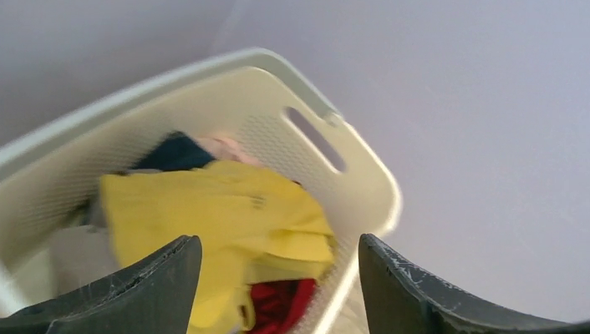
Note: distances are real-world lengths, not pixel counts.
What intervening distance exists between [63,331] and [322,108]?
1.391ft

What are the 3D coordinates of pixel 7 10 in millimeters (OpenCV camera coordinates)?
(-182, -99, 230)

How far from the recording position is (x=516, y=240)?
502 mm

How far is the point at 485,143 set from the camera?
45.1cm

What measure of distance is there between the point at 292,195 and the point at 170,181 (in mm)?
156

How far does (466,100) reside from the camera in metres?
0.434

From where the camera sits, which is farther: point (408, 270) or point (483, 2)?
point (483, 2)

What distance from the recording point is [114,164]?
366mm

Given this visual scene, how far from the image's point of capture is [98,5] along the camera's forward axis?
0.947 feet

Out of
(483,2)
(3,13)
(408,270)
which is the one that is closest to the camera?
(408,270)

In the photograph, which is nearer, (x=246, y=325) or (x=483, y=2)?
(x=246, y=325)

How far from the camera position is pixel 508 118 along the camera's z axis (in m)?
0.424

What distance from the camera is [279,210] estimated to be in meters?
0.394

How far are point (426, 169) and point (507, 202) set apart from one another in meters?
0.114

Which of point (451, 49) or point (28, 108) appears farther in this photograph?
point (451, 49)

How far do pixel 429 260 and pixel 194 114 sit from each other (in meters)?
0.435

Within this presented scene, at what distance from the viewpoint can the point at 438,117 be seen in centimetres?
46.0

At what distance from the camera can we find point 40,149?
24.2cm

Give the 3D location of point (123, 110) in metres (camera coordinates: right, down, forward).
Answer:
(-0.143, -0.047, 0.301)

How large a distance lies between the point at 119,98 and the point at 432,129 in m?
0.368

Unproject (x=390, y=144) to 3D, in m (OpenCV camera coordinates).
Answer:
(0.135, -0.032, 0.509)

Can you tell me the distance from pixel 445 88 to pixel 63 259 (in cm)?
43.0

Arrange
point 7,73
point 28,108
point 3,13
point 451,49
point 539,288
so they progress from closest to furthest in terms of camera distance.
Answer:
point 3,13 → point 7,73 → point 28,108 → point 451,49 → point 539,288
